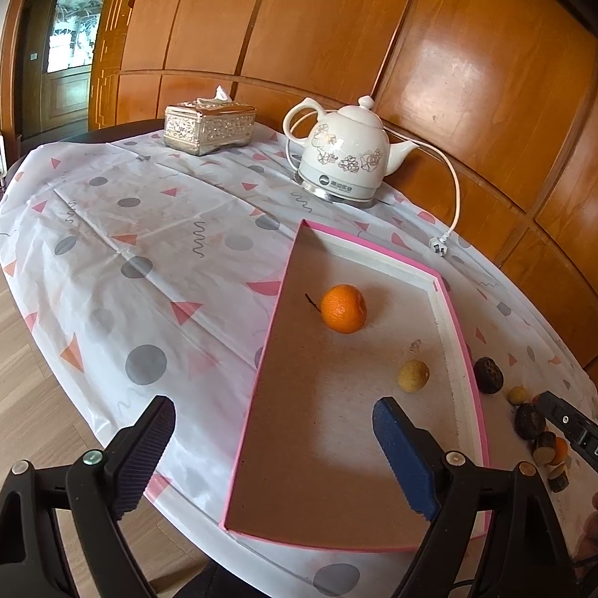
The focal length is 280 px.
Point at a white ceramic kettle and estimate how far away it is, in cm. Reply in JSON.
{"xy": [348, 156], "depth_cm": 37.5}
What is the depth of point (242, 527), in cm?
12.6
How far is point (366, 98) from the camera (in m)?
0.34
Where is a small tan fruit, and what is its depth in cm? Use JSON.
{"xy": [414, 372], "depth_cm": 20.3}
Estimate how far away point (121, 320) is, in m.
0.20
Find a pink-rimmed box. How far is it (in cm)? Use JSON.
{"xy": [312, 480], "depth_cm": 15.3}
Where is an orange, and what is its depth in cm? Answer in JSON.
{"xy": [343, 308], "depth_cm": 21.4}
